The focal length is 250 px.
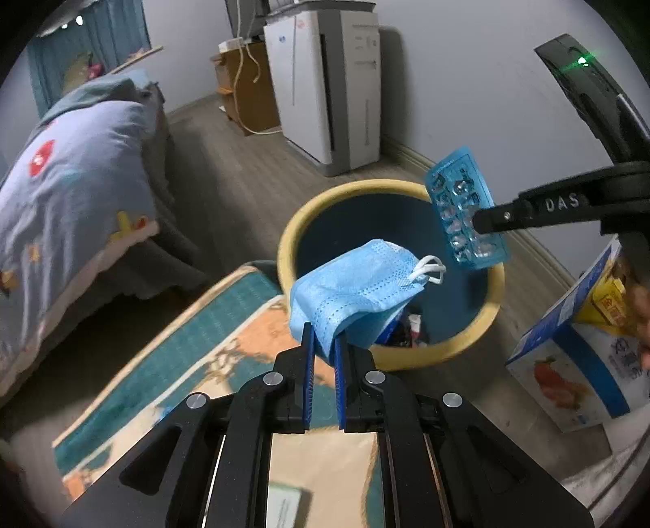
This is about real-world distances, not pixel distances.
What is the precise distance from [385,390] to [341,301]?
0.163 ft

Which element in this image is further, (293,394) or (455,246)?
(455,246)

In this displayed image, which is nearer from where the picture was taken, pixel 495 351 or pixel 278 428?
pixel 278 428

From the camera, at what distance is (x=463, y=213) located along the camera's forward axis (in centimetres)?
18.1

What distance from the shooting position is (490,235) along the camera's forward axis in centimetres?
16.3

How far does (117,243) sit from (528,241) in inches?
34.86

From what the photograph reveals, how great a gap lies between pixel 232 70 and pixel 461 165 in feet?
4.014

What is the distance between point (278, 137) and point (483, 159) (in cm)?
91.8

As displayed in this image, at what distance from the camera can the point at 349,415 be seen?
0.063 m

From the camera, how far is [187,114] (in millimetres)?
1859

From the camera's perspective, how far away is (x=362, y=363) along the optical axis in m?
0.085

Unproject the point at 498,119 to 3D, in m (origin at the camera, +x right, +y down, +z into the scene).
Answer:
(0.429, -0.369, 0.425)

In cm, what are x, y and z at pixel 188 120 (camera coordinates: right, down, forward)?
(-121.1, -131.7, 168.7)

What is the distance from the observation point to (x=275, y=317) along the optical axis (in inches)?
10.13

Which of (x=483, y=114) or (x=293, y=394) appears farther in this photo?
(x=483, y=114)

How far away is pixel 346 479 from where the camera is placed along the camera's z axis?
0.159 meters

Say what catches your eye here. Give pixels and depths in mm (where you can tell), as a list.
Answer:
- blue face mask (354, 291): 126 mm
- blister pack (465, 215): 180 mm
- yellow bin (321, 211): 326 mm
- bed (69, 175)
- white appliance (329, 81): 559 mm
- patterned rug (195, 353): 239 mm

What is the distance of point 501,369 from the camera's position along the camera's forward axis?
1.300 feet
